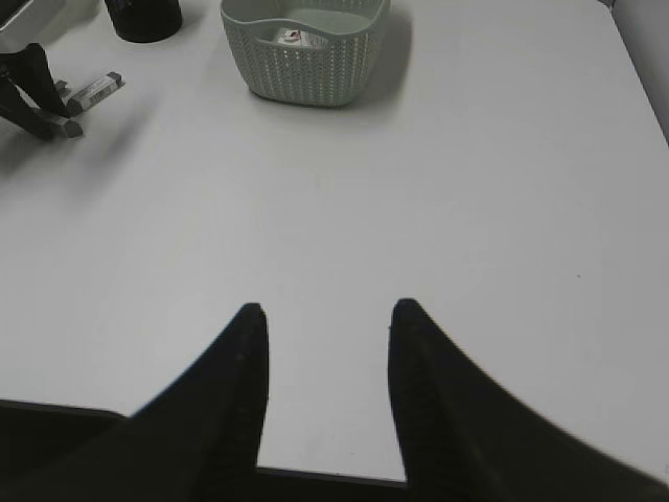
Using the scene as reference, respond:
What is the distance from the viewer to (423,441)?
0.295 ft

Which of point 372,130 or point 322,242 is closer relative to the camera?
point 322,242

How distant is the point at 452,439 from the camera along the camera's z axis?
0.071 metres

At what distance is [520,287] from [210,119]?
1.056ft

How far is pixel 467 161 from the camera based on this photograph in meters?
0.466

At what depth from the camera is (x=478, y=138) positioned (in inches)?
19.11

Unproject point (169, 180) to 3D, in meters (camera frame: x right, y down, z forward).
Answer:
(-0.147, -0.045, 0.453)

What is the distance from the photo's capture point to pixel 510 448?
0.066 metres

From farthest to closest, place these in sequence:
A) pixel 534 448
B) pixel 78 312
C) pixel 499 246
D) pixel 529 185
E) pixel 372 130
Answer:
1. pixel 372 130
2. pixel 529 185
3. pixel 499 246
4. pixel 78 312
5. pixel 534 448

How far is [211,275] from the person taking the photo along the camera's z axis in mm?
393

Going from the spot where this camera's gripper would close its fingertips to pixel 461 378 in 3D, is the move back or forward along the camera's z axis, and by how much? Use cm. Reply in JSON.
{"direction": "back", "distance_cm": 3.6}

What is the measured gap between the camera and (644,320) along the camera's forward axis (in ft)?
1.217

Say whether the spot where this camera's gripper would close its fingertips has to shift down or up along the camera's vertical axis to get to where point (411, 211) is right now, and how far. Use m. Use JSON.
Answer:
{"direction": "up", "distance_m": 0.042}

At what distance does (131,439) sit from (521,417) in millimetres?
54

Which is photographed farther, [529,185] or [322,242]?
[529,185]

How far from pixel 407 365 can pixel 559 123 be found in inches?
18.17

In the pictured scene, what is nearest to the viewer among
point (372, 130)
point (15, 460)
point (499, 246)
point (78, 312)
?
point (15, 460)

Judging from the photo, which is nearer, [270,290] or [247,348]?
[247,348]

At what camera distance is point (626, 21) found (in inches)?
23.58

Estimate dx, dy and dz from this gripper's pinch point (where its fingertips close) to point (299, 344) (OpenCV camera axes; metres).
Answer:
(-0.025, 0.053, 0.238)

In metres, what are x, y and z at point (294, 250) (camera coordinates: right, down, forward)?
(-0.034, 0.015, 0.407)

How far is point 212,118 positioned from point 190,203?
0.108 metres

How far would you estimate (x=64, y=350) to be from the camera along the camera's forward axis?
14.03 inches

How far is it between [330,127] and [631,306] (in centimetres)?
29.5

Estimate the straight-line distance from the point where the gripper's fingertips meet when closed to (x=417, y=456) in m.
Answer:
0.035

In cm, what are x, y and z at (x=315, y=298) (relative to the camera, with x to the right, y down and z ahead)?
(-1.6, 5.0, 38.0)

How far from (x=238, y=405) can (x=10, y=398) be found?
0.328 m
